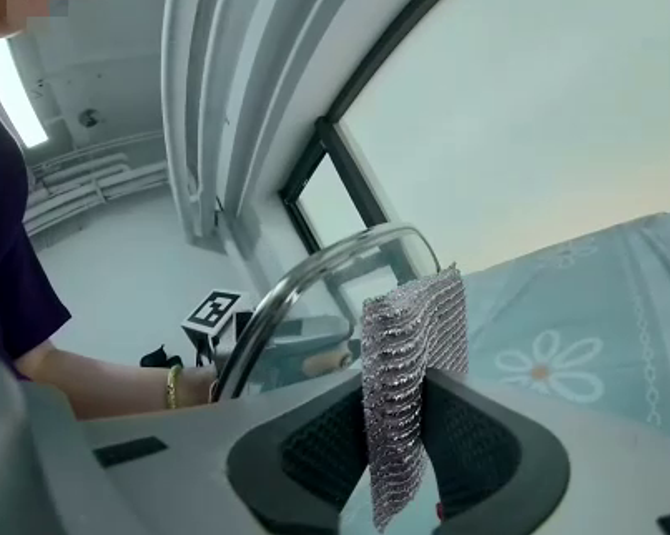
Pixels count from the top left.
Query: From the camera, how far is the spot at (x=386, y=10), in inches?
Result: I'd say 27.8 inches.
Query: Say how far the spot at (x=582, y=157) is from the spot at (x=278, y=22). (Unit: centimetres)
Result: That's roughly 133.1 centimetres.
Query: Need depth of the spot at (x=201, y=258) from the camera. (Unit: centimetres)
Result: About 278.3 centimetres.
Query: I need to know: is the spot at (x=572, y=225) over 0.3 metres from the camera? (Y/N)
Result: Y
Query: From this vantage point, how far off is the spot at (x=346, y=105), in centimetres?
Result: The camera is 125.3 centimetres from the spot at (x=346, y=105).
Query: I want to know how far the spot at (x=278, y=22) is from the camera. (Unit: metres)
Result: The camera is 0.832 metres from the spot at (x=278, y=22).
